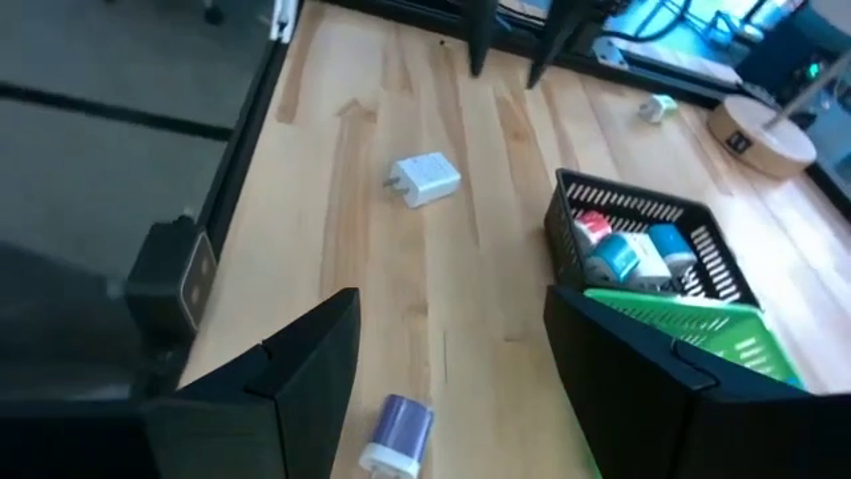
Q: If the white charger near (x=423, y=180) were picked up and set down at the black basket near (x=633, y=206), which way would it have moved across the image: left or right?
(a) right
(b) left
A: (a) right
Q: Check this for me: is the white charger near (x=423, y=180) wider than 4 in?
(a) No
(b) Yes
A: (a) No
